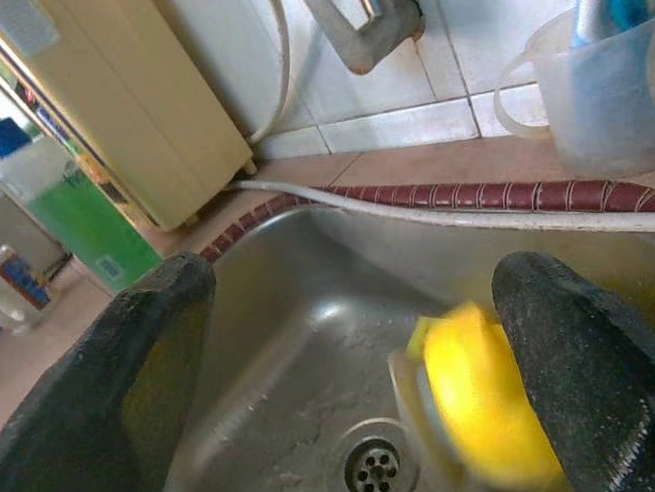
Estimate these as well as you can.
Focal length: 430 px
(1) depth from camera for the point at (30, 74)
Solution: 39.6 centimeters
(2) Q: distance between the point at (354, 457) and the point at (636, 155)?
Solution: 30.3 centimeters
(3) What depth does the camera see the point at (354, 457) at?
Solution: 36.7 centimeters
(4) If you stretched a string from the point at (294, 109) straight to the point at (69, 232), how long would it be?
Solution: 25.8 centimeters
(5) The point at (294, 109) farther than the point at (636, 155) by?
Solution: 26.0 centimeters
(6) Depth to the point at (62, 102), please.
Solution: 41.0 centimeters
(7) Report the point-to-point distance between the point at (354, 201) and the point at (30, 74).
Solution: 32.3 centimeters
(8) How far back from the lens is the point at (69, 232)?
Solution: 40.0 centimeters
